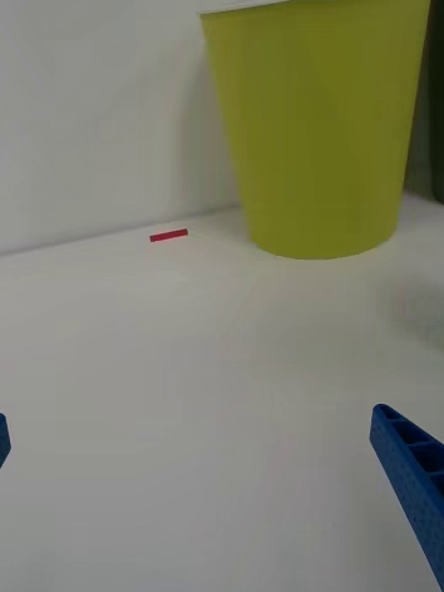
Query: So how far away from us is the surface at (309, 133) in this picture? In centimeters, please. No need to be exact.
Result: 42 centimeters
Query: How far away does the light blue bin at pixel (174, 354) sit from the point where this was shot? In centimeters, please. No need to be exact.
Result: No light blue bin in view, so I can't say.
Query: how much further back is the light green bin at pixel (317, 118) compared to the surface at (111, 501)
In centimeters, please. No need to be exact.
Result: 13 centimeters
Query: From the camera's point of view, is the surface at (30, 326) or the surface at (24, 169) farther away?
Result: the surface at (24, 169)
